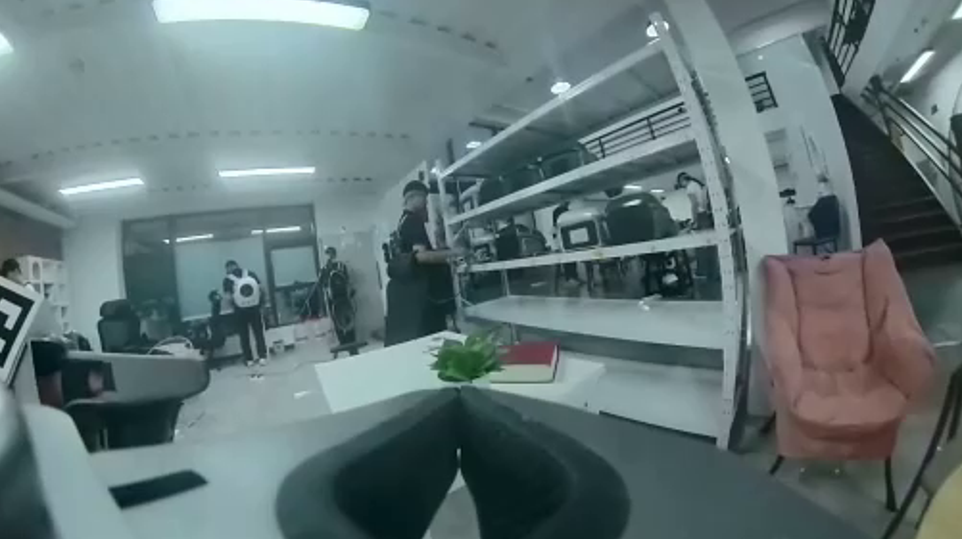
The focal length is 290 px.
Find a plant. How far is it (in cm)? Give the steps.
Location: (467, 361)
Endpoints: (432, 366), (498, 353)
Size in pixels = sqrt((498 - 432)^2 + (366 - 353)^2) = 67 px
True size ≈ 12.4 cm
Distance = focal length * true size / size in pixels = 290 * 12.4 / 67 = 53.7 cm
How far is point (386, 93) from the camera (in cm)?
269.5
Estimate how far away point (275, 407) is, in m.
2.206
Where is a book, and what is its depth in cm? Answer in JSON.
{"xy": [530, 361], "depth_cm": 66.1}
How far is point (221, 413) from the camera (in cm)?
203.1
